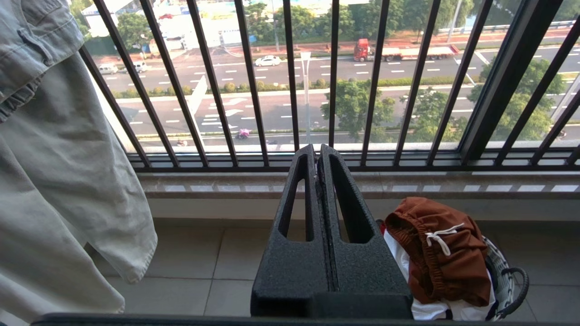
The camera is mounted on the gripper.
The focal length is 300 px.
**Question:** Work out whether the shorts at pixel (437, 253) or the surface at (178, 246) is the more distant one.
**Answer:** The surface at (178, 246).

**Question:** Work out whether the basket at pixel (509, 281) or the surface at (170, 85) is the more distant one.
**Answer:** The surface at (170, 85).

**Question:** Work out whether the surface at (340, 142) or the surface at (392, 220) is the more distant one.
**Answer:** The surface at (340, 142).

